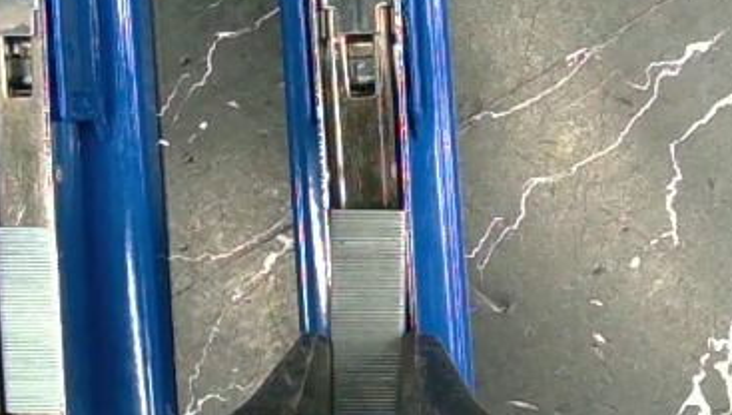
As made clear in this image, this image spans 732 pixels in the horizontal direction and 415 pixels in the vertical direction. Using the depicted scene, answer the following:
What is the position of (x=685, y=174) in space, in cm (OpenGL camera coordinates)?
(6.6, 0.7, -17.6)

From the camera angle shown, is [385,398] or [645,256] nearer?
[385,398]

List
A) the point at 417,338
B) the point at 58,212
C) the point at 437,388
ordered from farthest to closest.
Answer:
the point at 58,212, the point at 417,338, the point at 437,388

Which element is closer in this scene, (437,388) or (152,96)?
(437,388)

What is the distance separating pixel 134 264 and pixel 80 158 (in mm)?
23

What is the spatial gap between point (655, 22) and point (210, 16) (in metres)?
0.090

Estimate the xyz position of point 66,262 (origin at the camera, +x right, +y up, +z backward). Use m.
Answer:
(-0.055, -0.010, -0.163)

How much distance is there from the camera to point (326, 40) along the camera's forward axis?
0.143 m

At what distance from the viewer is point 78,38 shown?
0.528 feet

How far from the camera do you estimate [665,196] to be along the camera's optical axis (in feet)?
0.580

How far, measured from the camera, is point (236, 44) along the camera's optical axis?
0.180 m

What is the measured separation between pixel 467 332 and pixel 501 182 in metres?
0.032

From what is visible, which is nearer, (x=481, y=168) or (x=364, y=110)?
(x=364, y=110)

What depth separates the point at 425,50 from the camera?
0.159m

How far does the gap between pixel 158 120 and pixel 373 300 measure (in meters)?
0.065

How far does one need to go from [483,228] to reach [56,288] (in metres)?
0.084

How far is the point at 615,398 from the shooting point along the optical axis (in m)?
0.183

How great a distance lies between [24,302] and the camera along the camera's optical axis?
161mm

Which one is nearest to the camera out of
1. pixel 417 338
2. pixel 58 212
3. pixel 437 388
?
pixel 437 388

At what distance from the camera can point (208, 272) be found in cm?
18.6

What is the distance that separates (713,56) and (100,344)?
136 millimetres

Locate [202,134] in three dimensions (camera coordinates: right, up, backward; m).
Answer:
(-0.034, 0.015, -0.183)

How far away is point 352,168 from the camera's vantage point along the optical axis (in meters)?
0.145
